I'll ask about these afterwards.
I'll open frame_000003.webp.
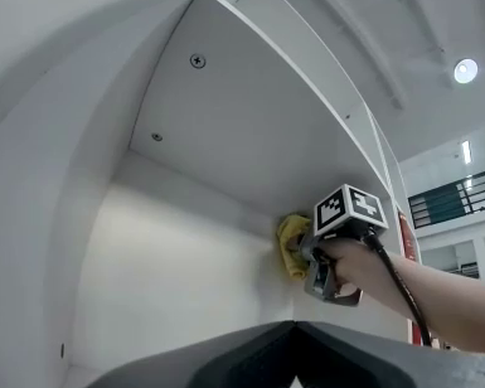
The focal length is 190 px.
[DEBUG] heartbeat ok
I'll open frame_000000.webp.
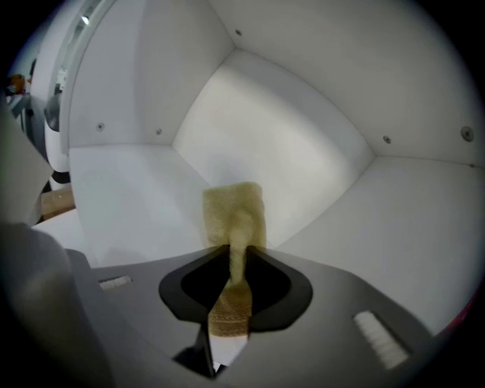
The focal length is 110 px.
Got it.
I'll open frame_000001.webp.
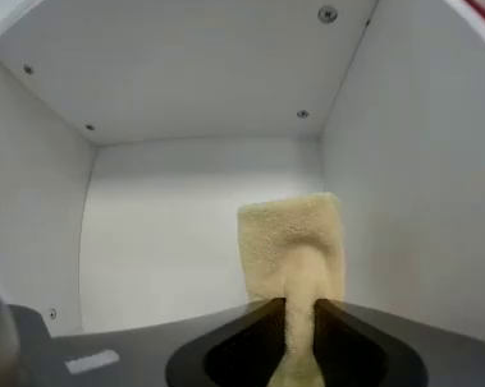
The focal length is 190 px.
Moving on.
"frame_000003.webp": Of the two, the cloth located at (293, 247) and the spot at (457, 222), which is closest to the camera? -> cloth located at (293, 247)
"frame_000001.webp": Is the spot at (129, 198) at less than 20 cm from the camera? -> nope
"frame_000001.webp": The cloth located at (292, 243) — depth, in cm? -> 10.7
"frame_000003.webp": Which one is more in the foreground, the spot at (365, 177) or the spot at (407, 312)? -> spot at (407, 312)
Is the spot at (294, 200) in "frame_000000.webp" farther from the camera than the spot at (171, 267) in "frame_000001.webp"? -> nope
